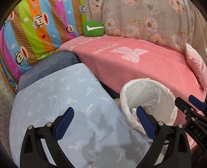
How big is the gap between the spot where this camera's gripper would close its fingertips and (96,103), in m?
0.16

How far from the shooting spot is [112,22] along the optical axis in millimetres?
863

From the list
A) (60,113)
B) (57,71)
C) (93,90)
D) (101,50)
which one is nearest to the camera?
(60,113)

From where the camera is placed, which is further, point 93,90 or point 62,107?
point 93,90

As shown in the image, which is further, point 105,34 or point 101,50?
point 105,34

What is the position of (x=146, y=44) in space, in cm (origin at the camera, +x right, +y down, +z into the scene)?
(40.9, -39.9, 65.0)

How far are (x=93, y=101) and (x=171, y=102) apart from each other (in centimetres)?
32.8

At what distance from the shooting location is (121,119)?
227 mm

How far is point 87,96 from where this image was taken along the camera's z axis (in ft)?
1.01

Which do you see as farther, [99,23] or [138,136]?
[99,23]

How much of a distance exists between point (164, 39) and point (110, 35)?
2.604 feet

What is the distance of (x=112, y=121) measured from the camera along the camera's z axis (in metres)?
0.23

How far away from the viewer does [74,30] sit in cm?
89.8

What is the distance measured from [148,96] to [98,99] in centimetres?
27.3

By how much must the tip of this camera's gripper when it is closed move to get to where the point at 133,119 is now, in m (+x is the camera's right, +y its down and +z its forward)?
(0.082, 0.067, 0.075)

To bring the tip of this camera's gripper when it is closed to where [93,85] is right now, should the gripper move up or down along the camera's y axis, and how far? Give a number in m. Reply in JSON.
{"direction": "up", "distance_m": 0.029}

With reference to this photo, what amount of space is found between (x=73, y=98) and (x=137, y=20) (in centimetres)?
101.3

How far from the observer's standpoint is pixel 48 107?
0.27 m

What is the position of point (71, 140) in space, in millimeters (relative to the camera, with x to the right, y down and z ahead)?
(-103, 169, 183)

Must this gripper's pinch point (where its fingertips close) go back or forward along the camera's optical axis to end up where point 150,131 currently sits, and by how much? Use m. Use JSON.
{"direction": "back", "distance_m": 0.064}

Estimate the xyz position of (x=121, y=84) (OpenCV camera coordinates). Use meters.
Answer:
(0.098, -0.002, 0.483)

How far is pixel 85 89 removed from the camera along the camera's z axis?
0.34 m

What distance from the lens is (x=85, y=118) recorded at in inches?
9.45

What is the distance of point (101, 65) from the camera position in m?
0.53

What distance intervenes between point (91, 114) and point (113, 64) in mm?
315

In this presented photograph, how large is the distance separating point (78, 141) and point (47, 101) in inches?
9.38

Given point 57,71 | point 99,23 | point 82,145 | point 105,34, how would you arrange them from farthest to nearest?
point 105,34 → point 99,23 → point 57,71 → point 82,145
